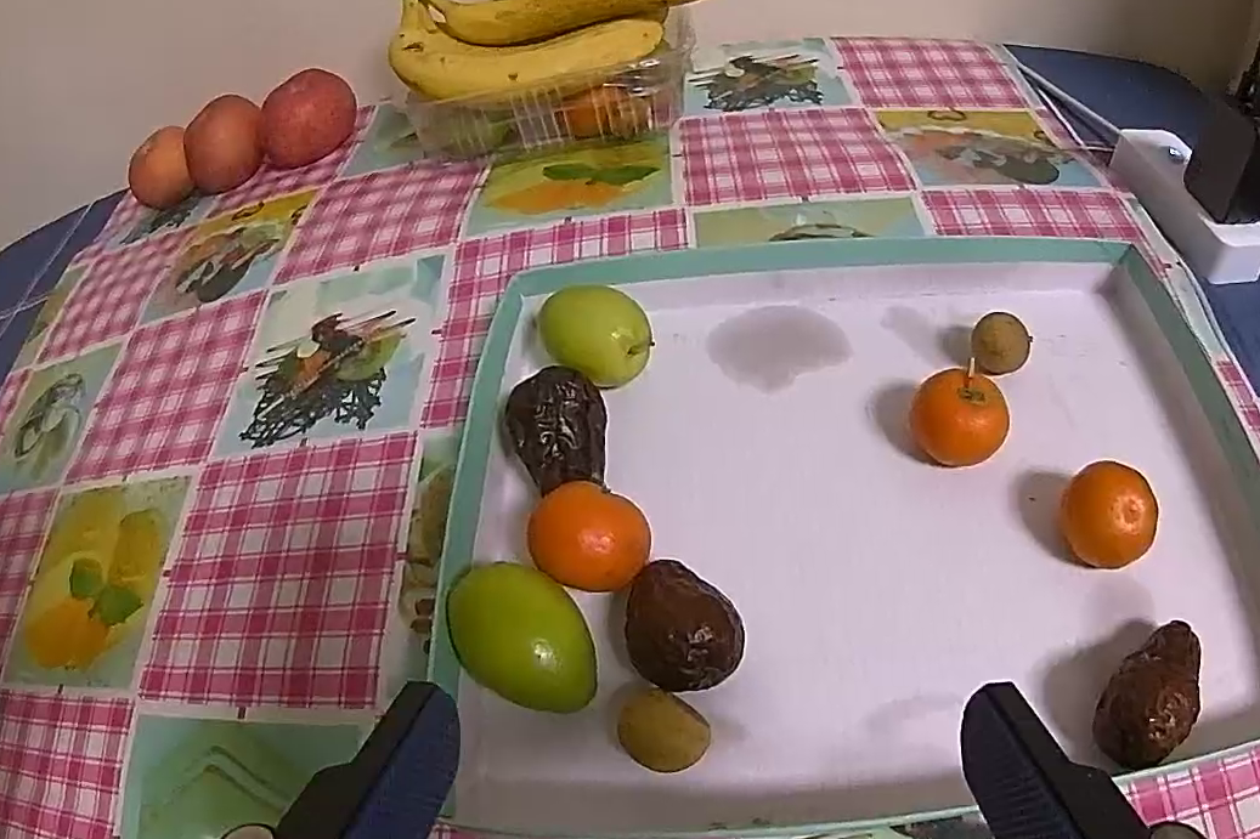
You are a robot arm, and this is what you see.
* **the orange at pixel [589, 538] est. width:** 3.9 cm
* **dist the tray at pixel [887, 582] to the orange at pixel [589, 538]:** 9.9 cm
